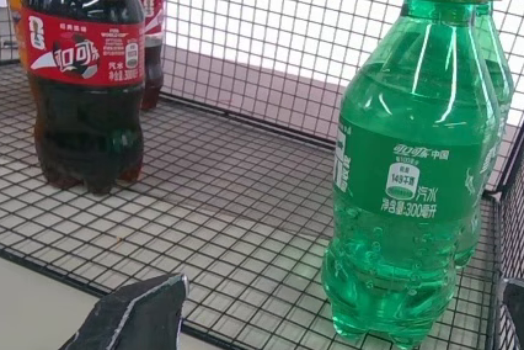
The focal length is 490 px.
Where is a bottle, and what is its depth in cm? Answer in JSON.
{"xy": [418, 107], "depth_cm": 17.4}
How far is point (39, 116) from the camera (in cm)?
26.9
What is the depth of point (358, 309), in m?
0.214
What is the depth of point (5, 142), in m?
0.329
